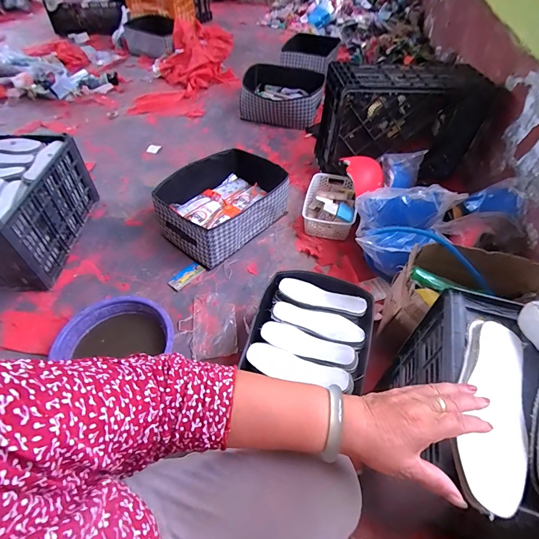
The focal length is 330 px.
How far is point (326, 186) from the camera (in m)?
1.236
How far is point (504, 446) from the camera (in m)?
0.371
